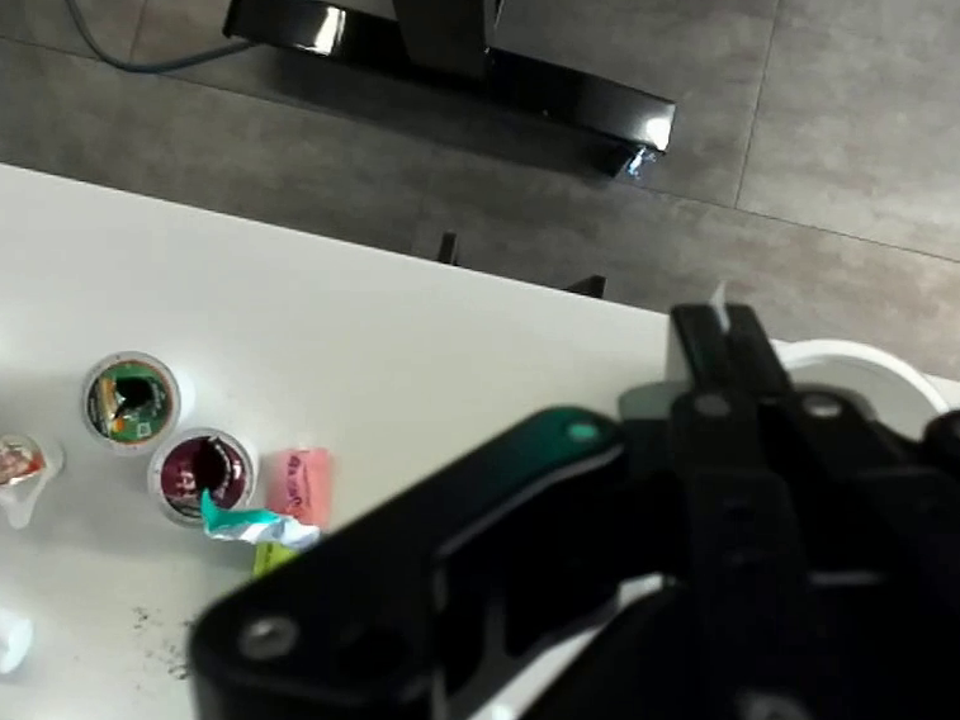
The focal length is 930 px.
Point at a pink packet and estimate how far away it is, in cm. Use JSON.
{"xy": [298, 468], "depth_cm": 49.0}
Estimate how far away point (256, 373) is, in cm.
50.2
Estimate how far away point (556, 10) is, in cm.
140.8
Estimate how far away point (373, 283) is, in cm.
50.9
